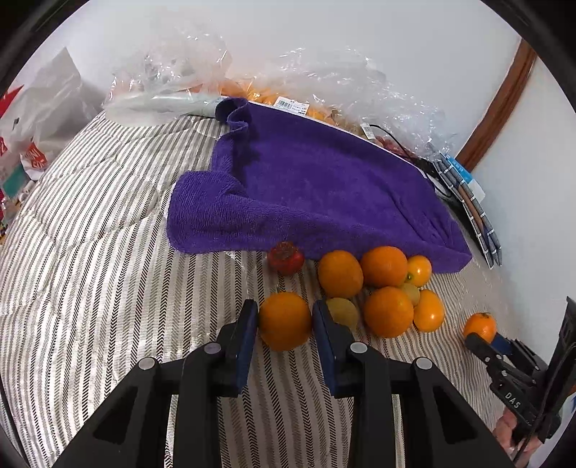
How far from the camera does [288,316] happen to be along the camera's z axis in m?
0.108

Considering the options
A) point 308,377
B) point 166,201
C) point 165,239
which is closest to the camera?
point 308,377

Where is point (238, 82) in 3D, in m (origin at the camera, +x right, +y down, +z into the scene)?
(-0.085, -0.308, 0.317)

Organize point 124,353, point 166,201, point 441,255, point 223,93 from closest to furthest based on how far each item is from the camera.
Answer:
point 124,353, point 166,201, point 441,255, point 223,93

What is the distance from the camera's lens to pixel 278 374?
4.53 inches

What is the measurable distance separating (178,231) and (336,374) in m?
0.122

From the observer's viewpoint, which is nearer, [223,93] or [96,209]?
[96,209]

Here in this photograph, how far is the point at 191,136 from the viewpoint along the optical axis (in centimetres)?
22.7

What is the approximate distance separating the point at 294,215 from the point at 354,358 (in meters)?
0.098

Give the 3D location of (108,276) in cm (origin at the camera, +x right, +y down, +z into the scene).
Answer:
(-11.4, 1.8, 11.0)

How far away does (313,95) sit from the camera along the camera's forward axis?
0.343 metres

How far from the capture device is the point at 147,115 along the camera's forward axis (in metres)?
0.226

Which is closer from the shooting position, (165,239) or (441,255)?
(165,239)

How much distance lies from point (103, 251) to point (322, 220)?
0.158 metres

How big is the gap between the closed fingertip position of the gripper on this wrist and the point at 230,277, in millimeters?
41

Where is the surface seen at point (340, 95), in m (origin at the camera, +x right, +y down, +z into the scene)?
(0.111, -0.309, 0.355)

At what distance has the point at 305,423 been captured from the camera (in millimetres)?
99

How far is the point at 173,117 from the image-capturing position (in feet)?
0.796

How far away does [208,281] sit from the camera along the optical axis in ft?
0.447

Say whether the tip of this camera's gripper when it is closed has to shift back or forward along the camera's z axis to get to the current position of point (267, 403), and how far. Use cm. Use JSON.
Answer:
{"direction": "back", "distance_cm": 2.9}

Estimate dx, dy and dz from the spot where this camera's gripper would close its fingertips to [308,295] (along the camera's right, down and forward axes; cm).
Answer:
(1.7, -0.2, 2.5)

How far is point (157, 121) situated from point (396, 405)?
0.399 metres

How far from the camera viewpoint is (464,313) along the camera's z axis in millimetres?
211

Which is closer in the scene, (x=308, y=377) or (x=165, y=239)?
(x=308, y=377)

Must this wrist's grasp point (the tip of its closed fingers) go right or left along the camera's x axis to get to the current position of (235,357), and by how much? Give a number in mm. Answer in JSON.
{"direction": "left", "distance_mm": 17}

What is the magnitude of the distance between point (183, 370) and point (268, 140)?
10.63 inches

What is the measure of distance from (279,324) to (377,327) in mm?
80
